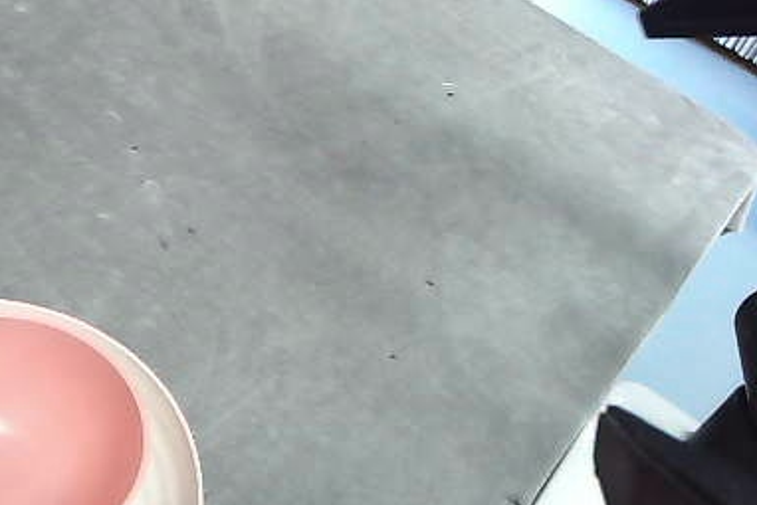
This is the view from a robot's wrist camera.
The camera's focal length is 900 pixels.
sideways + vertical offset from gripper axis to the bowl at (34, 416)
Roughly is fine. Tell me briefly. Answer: Shift 11cm to the left and 17cm down.
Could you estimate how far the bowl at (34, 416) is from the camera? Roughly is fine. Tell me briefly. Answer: The camera is 43cm from the bowl.
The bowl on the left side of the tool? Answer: yes
